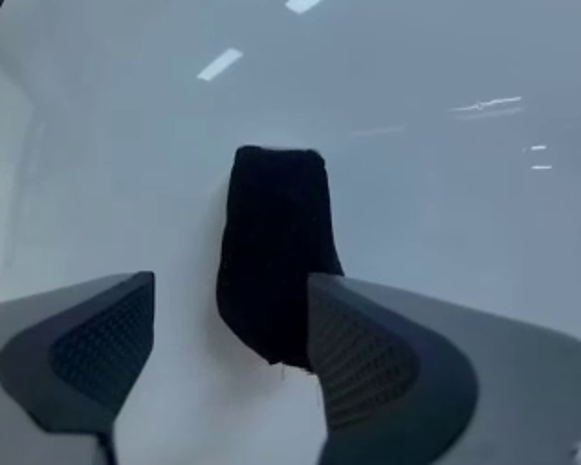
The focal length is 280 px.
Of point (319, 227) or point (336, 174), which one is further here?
point (336, 174)

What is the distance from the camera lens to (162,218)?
0.642 feet

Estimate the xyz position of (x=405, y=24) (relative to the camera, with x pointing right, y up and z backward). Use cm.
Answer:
(11.9, 18.1, -20.6)

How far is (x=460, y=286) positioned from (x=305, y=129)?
0.195m

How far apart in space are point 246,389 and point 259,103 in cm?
22.9

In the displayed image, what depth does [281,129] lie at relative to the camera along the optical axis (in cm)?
20.0

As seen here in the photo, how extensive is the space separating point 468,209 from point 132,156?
28.5 cm

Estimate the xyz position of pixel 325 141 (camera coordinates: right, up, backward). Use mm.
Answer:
(28, 68, -207)

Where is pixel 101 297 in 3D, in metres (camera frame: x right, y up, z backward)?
(-0.054, -0.023, -0.073)

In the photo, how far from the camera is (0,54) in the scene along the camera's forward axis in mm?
142

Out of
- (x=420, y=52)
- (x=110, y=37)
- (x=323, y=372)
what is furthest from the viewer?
(x=420, y=52)

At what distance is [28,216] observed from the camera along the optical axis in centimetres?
17.7

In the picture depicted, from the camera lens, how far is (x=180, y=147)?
0.622 ft

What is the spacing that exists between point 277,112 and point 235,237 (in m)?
0.101

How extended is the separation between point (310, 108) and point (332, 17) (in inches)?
3.60

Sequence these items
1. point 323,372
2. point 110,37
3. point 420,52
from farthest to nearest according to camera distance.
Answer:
point 420,52 > point 110,37 > point 323,372

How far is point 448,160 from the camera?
22.8cm

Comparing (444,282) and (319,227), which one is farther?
(444,282)

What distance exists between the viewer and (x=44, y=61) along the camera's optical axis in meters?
0.155

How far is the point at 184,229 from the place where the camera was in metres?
0.199

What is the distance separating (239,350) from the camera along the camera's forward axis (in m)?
0.220

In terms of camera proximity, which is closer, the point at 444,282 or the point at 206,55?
the point at 206,55

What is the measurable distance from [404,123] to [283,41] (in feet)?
0.404
